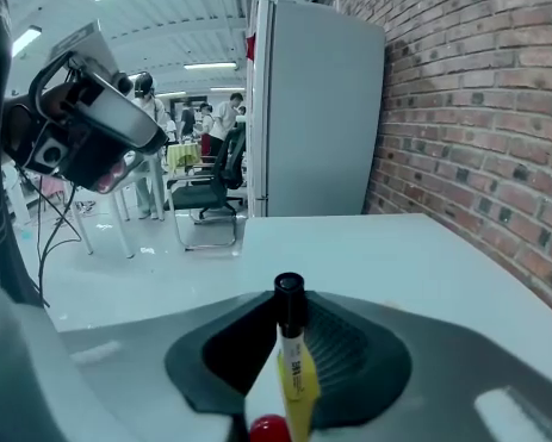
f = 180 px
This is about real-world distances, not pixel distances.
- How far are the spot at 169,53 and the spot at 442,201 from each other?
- 4.73m
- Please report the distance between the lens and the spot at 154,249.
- 1.50m
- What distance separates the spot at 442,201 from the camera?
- 0.45m
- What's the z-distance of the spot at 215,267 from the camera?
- 1.39m
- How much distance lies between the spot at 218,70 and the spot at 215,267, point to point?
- 3.76m
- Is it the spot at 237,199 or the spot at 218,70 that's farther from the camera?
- the spot at 218,70
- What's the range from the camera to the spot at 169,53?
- 2.48m
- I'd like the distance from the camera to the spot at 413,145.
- 0.55m
